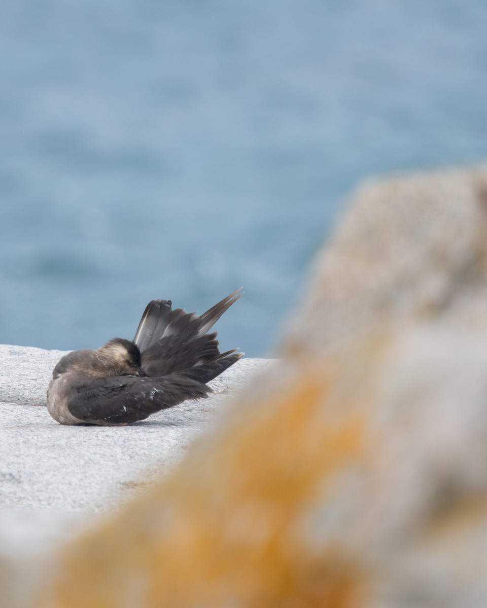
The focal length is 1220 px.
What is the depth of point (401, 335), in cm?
104.1
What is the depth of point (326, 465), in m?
1.014
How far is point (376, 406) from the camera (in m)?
1.014
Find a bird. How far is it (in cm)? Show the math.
Pixel: (142, 368)
Opposite edges: (48, 410), (242, 293)
Size in pixels = sqrt((242 - 48)**2 + (410 - 293)**2) = 227 px
Physical size ~ 36.0 cm
Distance = focal length * physical size / size in pixels = 1220 * 36.0 / 227 = 193.5 cm
